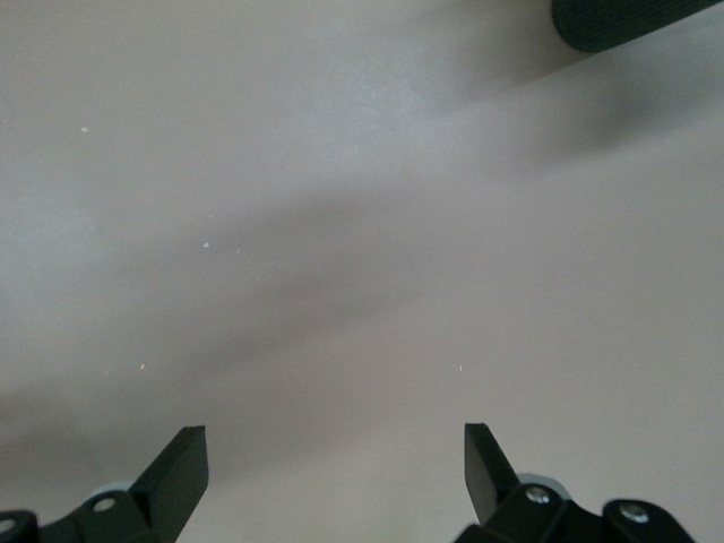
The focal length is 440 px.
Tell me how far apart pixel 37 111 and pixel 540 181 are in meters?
0.55

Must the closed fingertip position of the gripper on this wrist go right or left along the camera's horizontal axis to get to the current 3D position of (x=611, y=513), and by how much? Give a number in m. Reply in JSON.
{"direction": "right", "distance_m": 0.066}

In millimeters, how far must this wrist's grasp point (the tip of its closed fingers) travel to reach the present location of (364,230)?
361

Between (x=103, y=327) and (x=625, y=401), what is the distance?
0.67 metres

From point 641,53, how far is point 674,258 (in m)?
0.24

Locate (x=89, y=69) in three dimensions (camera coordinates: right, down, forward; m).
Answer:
(-0.286, -0.212, 0.450)

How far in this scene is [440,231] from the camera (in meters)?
0.51

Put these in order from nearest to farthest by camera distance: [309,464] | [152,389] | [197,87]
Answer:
[197,87], [152,389], [309,464]

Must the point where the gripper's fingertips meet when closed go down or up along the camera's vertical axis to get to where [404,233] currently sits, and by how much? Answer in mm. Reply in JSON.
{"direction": "up", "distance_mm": 106}

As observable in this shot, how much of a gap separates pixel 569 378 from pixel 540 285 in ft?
0.45

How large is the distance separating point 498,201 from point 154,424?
1.659 feet

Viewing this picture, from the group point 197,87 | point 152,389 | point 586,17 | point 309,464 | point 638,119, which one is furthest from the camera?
point 309,464

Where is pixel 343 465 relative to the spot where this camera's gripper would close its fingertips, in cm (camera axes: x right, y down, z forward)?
(-1.8, 19.7, 41.8)

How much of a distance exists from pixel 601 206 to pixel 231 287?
17.65 inches

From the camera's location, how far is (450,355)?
552 mm

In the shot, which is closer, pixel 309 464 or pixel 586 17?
pixel 586 17

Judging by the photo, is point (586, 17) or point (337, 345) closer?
point (586, 17)

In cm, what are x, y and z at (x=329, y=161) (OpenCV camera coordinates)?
(-3.9, -12.4, 48.6)

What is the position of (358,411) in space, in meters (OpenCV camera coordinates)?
(-0.009, 0.178, 0.564)

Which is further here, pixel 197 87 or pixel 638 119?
pixel 638 119

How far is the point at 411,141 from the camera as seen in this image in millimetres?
487

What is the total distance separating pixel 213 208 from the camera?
0.49m

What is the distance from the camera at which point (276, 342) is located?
0.53m

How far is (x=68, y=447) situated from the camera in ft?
1.81

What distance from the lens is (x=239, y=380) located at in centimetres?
54.3

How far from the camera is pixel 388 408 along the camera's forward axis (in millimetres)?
565

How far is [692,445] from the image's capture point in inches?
23.90
